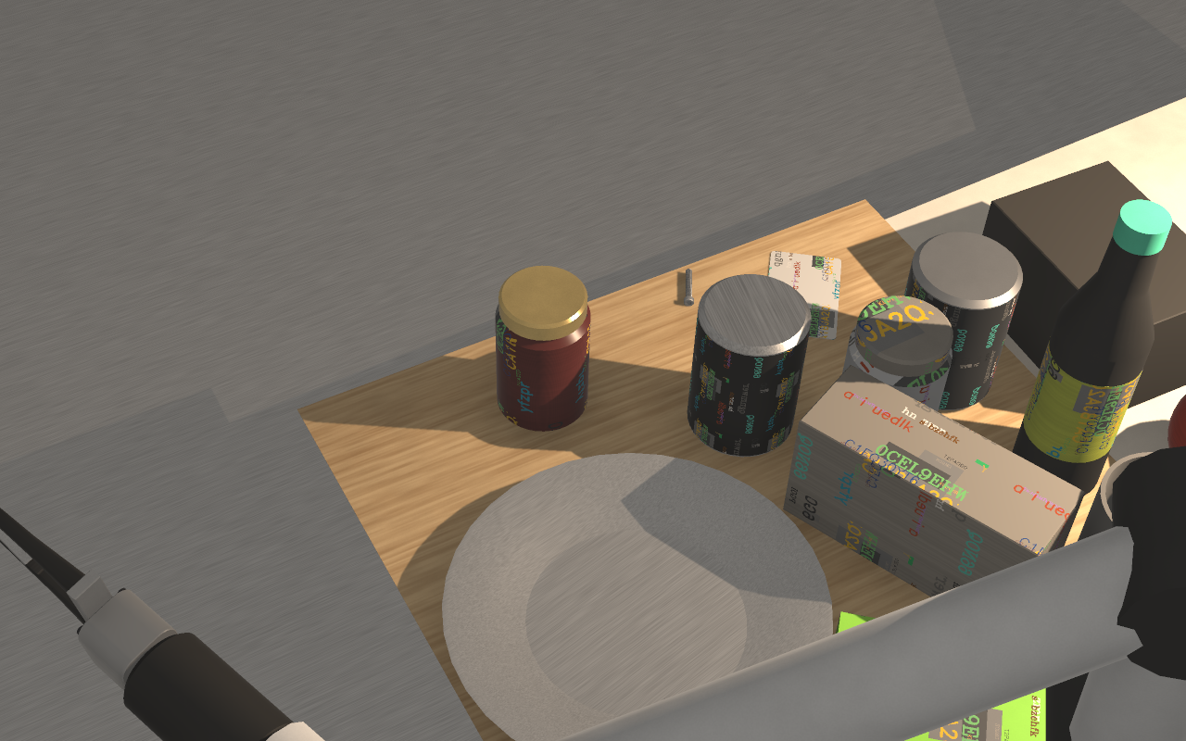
1. Depth-wise, the bolt at x=688, y=288 or the box at x=920, y=488: which comes first?
the box
2. What's the z-distance of the can at x=970, y=306 from the camera?
1.10 m
3. distance from camera to the plate at x=623, y=591?
1.07 m
4. Given 0.5 m, is pixel x=681, y=547 nearer the camera than that? True or false?
false
5. quick check: pixel x=170, y=2 or pixel x=185, y=344 closer to cam?
pixel x=185, y=344
6. If you stretched a string from the box at x=920, y=488 straight to the can at x=970, y=306, how long would it be?
0.15 m
7. depth from camera for pixel x=13, y=116
2.52 m
